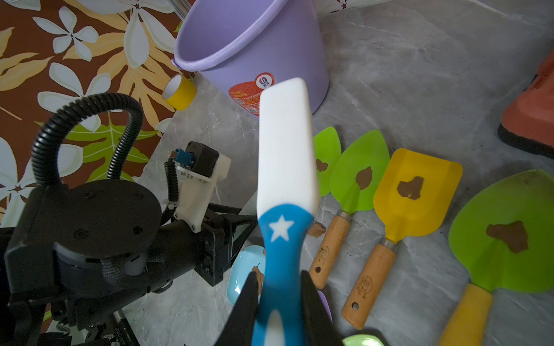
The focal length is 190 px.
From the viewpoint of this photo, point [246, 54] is 21.4 cm away.
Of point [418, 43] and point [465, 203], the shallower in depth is point [465, 203].
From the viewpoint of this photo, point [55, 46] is 42.7 cm away.
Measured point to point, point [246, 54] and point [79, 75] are 51.6 cm apart.
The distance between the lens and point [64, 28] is 43.3 cm.
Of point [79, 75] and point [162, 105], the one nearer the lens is point [79, 75].
